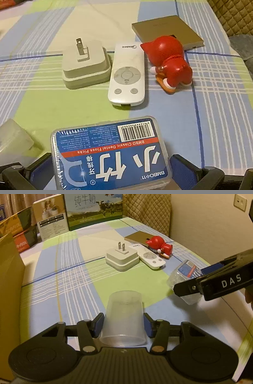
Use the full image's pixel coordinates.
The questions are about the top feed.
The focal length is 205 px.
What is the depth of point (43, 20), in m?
0.394
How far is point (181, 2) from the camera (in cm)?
37.1
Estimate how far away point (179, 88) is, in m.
0.236
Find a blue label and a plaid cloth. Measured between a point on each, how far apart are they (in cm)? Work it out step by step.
Blue label: at (111, 159), depth ≈ 12.4 cm
Plaid cloth: at (222, 110), depth ≈ 20.7 cm
Offset across the image ≈ 12.9 cm
Depth offset = 20.7 − 12.4 = 8.3 cm
Straight-line distance = √(offset across the image² + depth offset²) = √(12.9² + 8.3²) = 15.3 cm
